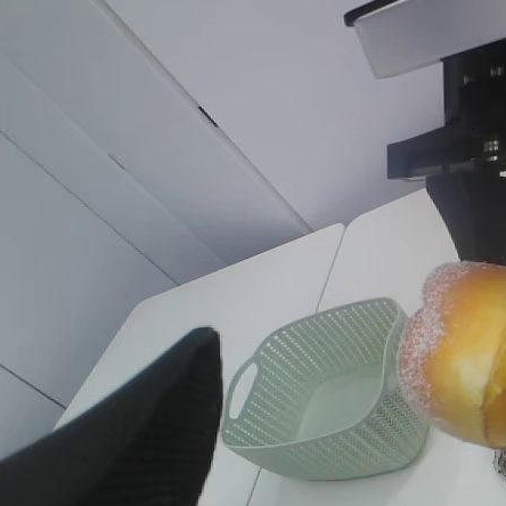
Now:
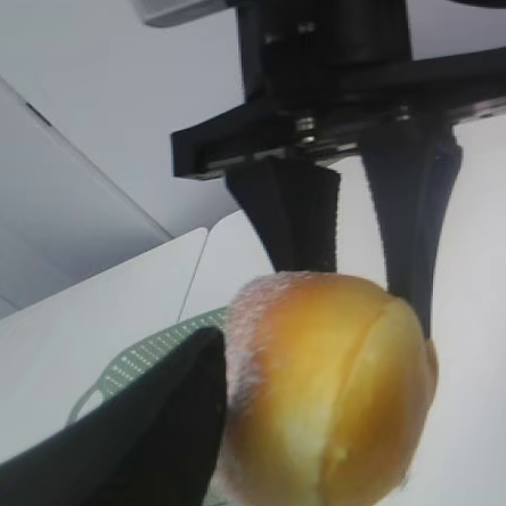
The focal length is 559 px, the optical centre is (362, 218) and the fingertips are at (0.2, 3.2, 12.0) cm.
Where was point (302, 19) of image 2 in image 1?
[493, 65]
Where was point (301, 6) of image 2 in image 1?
[493, 54]
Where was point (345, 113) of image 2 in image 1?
out of view
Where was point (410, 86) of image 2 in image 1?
out of view
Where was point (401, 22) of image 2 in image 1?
out of view
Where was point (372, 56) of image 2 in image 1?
out of view
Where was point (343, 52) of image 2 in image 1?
out of view
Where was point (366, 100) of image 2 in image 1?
out of view
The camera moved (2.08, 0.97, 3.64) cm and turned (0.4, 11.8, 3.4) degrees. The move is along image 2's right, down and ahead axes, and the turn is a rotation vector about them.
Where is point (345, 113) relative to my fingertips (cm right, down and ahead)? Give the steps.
Match in image 1: out of view, so can't triangulate
Depth by eye ≈ 20.0 cm
Right of the camera = (x − centre x) × depth ÷ focal length = (345 − 362) × 20.0 ÷ 559 = -0.6 cm
Down from the camera = (y − centre y) × depth ÷ focal length = (113 − 218) × 20.0 ÷ 559 = -3.8 cm
Offset = (right, down, depth) − fingertips = (-0.6, -3.8, 20.0) − (0.2, 3.2, 12.0) = (-0.8, -7.0, 8.0) cm
Would the fingertips close on that exact spot? no
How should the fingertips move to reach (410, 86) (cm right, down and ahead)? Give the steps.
Match in image 1: out of view, so can't triangulate
Depth by eye ≈ 18.5 cm
Right of the camera = (x − centre x) × depth ÷ focal length = (410 − 362) × 18.5 ÷ 559 = 1.6 cm
Down from the camera = (y − centre y) × depth ÷ focal length = (86 − 218) × 18.5 ÷ 559 = -4.4 cm
Offset = (right, down, depth) − fingertips = (1.6, -4.4, 18.5) − (0.2, 3.2, 12.0) = (1.4, -7.6, 6.5) cm
Would the fingertips close on that exact spot? no
